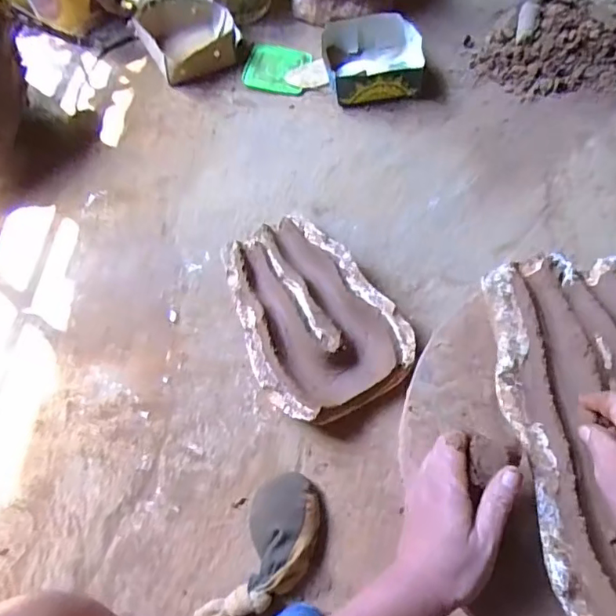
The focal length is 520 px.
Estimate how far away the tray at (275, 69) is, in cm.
114.2
